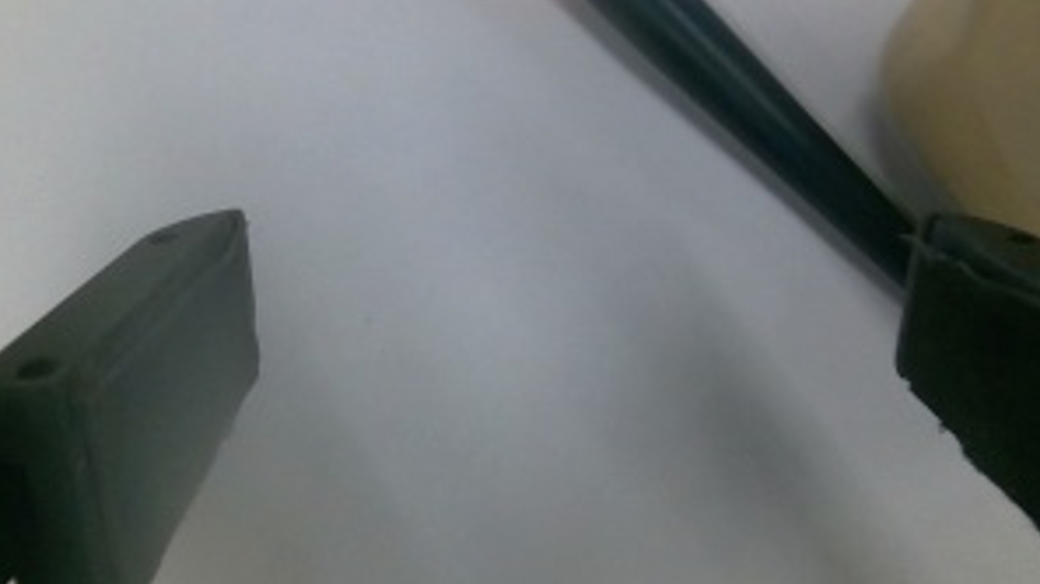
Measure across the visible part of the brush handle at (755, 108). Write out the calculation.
Actual size ≈ 1.3 cm
Edge pixels: (729, 135), (778, 86)
Size in pixels = sqrt((778 - 729)^2 + (135 - 86)^2) = 69 px
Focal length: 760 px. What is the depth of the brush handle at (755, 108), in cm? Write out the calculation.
Depth = focal length * actual size / size in pixels = 760 * 1.3 / 69 = 14.3 cm
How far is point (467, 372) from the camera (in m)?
0.15
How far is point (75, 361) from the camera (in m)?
0.06
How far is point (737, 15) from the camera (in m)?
0.17
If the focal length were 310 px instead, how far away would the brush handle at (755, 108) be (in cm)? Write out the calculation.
Depth = focal length * actual size / size in pixels = 310 * 1.3 / 69 = 5.8 cm
